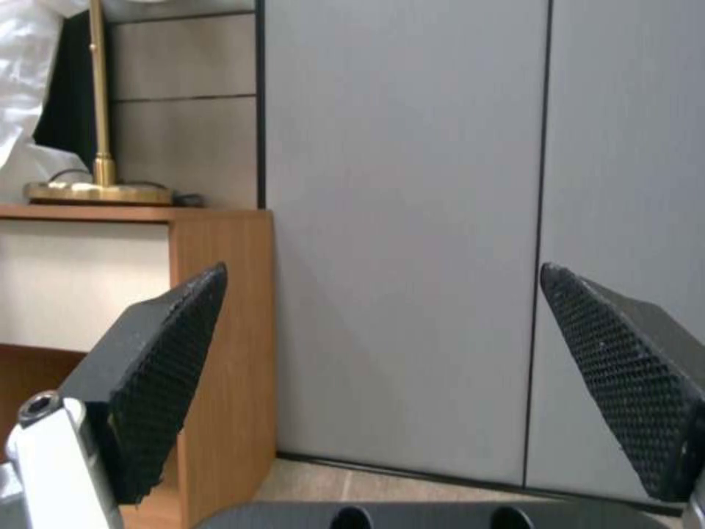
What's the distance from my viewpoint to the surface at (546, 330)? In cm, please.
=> Approximately 63.9 centimetres
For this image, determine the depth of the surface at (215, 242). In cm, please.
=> Approximately 55.3 centimetres
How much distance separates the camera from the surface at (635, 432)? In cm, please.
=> Approximately 8.3 centimetres
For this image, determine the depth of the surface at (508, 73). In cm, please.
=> Approximately 60.2 centimetres
